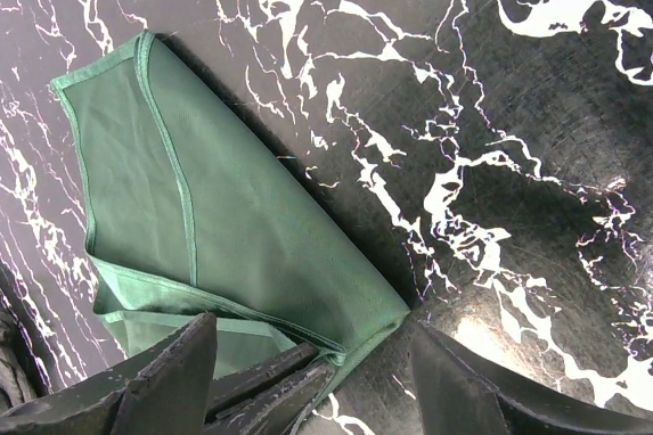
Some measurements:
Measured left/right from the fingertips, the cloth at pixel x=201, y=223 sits 7.3 centimetres to the left.
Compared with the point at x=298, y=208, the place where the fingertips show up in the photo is lower.
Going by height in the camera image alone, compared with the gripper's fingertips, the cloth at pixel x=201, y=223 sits higher.
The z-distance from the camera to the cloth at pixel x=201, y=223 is 29.9 centimetres.
